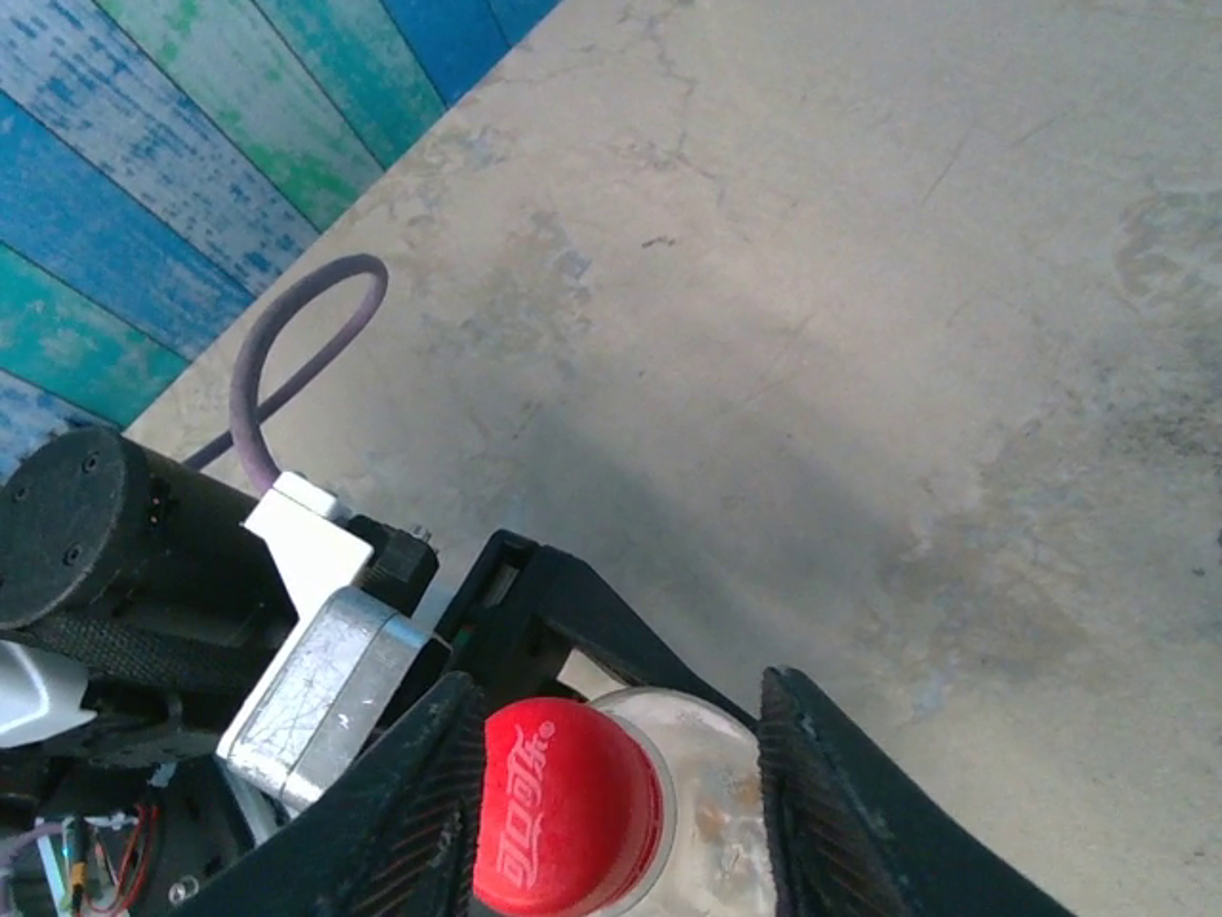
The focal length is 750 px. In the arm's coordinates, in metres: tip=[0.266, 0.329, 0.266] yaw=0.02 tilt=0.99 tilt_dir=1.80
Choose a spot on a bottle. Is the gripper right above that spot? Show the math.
Bottle: pixel (621, 797)
Spot straight below the gripper: (820, 798)
Gap right in the image ≈ -0.006 m
Gap up in the image ≈ -0.010 m
Image right, in the arm's axes = (cos(yaw), sin(yaw)) = (cos(0.02), sin(0.02)) = (1.000, 0.020)
Image up, in the arm's axes = (-sin(yaw), cos(yaw)) = (-0.020, 1.000)
Move = gap right × image right + gap up × image up = -0.006 × (1.000, 0.020) + (-0.010) × (-0.020, 1.000) = (-0.006, -0.010) m
Goal = tip + move = (0.266, 0.329) + (-0.006, -0.010) = (0.260, 0.319) m
Distance to move = √((-0.006)² + (-0.010)²) = 0.012 m
Lined up (within 0.02 m)? 0.012 < 0.02, so yes
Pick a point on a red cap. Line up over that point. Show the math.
Red cap: pixel (569, 820)
Spot straight below the gripper: (820, 798)
Gap right in the image ≈ -0.012 m
Gap up in the image ≈ -0.013 m
Image right, in the arm's axes = (cos(yaw), sin(yaw)) = (cos(0.02), sin(0.02)) = (1.000, 0.020)
Image up, in the arm's axes = (-sin(yaw), cos(yaw)) = (-0.020, 1.000)
Move = gap right × image right + gap up × image up = -0.012 × (1.000, 0.020) + (-0.013) × (-0.020, 1.000) = (-0.012, -0.013) m
Goal = tip + move = (0.266, 0.329) + (-0.012, -0.013) = (0.254, 0.316) m
Distance to move = √((-0.012)² + (-0.013)²) = 0.018 m
Lined up before the move (within 0.02 m)? 0.018 < 0.02, so yes
